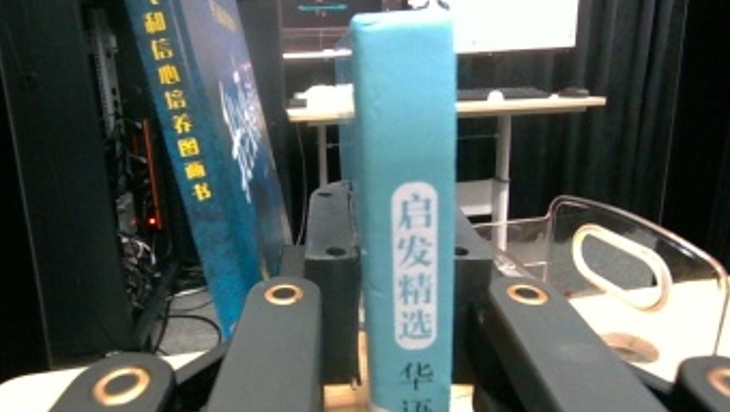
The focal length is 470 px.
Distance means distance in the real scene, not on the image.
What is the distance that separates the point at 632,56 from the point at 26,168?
2.480 meters

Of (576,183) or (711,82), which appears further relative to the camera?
(576,183)

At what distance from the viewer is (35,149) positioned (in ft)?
3.815

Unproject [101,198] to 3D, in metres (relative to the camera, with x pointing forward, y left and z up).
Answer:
(1.251, 0.737, 0.021)

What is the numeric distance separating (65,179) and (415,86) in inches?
55.52

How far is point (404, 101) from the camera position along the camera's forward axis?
0.062 m

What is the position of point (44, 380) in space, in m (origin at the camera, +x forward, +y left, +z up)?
(0.384, 0.278, -0.152)

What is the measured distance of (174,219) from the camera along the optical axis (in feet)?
6.104

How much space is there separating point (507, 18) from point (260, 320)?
188.2 cm

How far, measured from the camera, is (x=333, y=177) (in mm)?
1817

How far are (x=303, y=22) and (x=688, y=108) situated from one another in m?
1.189

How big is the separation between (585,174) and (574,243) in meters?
2.206

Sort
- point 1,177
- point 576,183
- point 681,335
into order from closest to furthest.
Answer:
point 681,335 < point 1,177 < point 576,183

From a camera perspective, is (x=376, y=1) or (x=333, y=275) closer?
(x=333, y=275)

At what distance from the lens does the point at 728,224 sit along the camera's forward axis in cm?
131.3

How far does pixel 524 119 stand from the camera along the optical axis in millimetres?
2184

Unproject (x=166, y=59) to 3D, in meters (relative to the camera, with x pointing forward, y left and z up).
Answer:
(0.087, 0.039, 0.028)

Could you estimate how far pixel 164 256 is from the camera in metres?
1.786

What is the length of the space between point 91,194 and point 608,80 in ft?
7.297

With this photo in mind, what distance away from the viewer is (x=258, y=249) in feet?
0.353

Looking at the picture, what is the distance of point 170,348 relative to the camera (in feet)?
4.966

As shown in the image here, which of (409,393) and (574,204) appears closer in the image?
(409,393)

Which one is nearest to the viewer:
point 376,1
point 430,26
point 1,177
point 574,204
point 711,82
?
point 430,26
